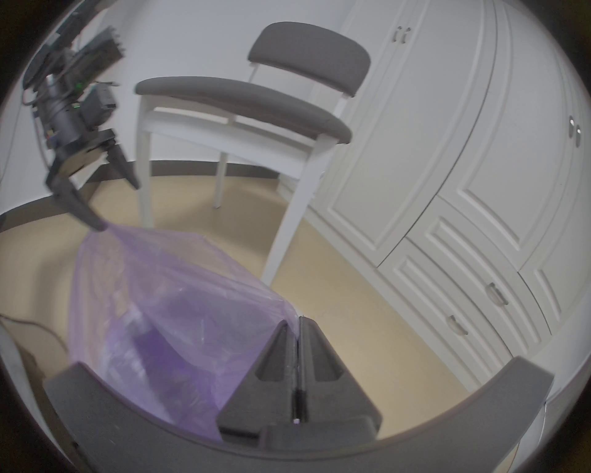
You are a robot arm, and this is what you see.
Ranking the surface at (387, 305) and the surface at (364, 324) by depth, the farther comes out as the surface at (387, 305).
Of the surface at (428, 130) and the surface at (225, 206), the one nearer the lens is the surface at (428, 130).
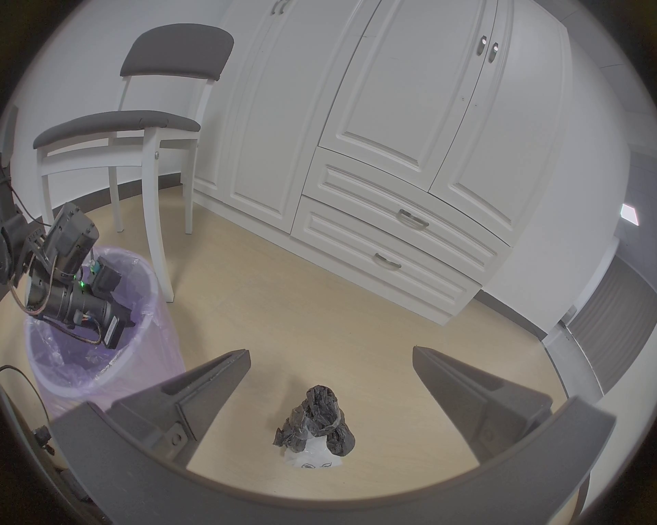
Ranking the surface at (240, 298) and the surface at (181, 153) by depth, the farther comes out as the surface at (181, 153).
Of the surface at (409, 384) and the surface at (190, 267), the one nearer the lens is the surface at (409, 384).
